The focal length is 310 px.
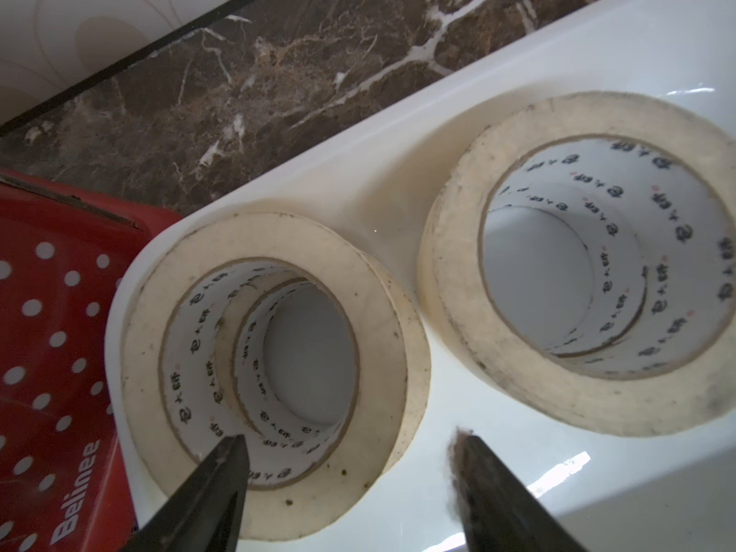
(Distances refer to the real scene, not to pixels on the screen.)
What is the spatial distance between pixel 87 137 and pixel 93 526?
0.809 ft

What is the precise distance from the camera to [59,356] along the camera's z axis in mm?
122

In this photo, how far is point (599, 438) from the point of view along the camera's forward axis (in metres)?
0.17

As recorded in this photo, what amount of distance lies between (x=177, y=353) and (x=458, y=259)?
11.9 cm

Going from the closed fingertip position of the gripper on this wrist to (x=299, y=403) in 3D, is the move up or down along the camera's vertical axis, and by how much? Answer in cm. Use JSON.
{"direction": "down", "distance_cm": 2.1}

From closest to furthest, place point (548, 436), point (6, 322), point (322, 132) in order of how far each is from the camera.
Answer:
point (6, 322), point (548, 436), point (322, 132)

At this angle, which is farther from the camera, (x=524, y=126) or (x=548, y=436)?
(x=548, y=436)

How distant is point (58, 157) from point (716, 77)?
43.0 cm

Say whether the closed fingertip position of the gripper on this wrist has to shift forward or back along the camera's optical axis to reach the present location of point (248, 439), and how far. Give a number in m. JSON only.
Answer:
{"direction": "forward", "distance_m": 0.047}

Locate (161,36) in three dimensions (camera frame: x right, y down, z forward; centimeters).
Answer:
(-17.6, -19.0, 25.1)

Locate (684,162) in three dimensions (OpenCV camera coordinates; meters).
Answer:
(0.106, -0.036, 0.111)

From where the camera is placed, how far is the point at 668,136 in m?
0.11

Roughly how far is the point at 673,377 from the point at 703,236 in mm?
49

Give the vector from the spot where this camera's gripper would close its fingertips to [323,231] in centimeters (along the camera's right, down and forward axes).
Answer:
(-1.2, -6.6, 2.0)

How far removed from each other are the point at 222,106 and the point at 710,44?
27.9cm

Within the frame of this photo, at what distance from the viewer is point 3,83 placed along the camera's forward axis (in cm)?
23.3

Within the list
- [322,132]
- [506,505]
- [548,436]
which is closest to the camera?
[506,505]

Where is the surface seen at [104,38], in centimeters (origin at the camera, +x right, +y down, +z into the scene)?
(-21.4, -18.0, 23.6)

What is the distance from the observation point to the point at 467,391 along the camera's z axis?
0.18 meters

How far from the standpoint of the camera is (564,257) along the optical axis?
0.588ft

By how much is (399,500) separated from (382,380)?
0.354 feet

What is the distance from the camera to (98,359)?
14.0cm

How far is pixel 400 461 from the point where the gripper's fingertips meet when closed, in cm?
9.9

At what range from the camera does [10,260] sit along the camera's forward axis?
0.334 ft

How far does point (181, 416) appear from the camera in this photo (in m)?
0.12

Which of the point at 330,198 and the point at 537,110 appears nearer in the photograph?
the point at 537,110
